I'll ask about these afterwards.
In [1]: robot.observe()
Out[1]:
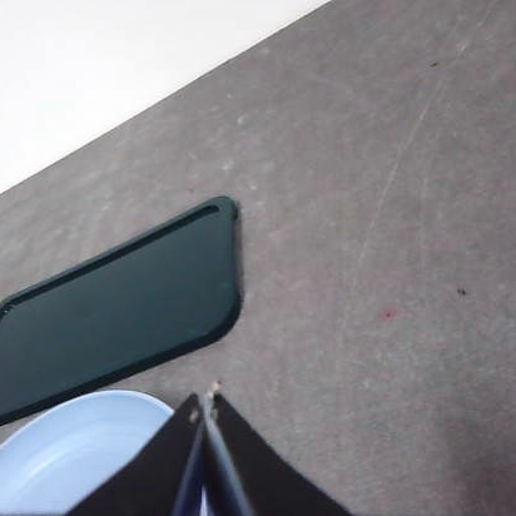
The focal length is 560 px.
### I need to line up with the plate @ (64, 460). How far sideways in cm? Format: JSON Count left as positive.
{"left_cm": 8.9}

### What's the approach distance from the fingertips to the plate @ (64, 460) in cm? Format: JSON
{"result_cm": 19.2}

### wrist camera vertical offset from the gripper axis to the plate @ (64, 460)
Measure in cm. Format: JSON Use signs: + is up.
{"up_cm": -15.2}

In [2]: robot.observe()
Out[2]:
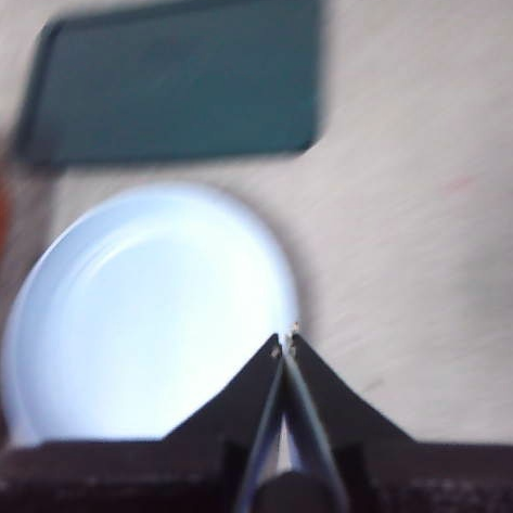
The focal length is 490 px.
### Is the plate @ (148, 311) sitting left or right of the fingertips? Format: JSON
{"result": "left"}

